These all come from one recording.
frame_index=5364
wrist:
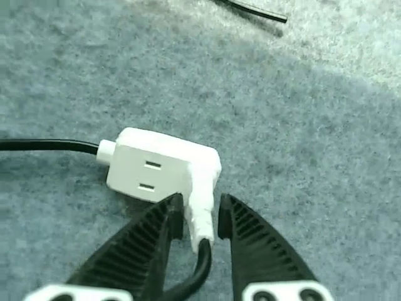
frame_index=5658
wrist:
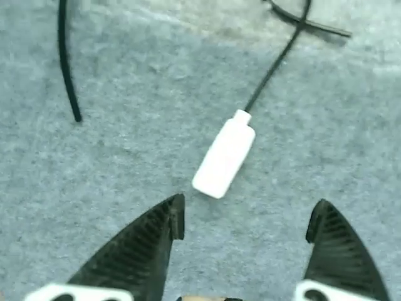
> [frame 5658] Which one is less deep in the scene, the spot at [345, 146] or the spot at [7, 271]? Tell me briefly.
The spot at [345, 146] is the nearer one.
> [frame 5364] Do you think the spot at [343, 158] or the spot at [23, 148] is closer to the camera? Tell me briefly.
It looks like the spot at [23, 148] is nearer.
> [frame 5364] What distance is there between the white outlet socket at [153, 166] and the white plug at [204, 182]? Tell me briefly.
About 2.7 cm, straight-line.
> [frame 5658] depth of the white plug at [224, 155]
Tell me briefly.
17.8 cm from the camera.
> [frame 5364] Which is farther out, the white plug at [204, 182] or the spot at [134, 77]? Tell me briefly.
Probably the spot at [134, 77].
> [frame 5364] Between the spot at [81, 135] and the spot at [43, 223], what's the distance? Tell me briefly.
Just about 4.7 cm.
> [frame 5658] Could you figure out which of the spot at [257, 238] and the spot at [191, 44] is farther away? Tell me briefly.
Probably the spot at [257, 238].
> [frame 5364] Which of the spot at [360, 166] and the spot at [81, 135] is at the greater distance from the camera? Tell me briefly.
The spot at [360, 166] sits farther back.
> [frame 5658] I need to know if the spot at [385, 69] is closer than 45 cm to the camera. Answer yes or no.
Yes.
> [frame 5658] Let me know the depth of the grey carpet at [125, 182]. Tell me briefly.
It's roughly 20.8 cm from the lens.
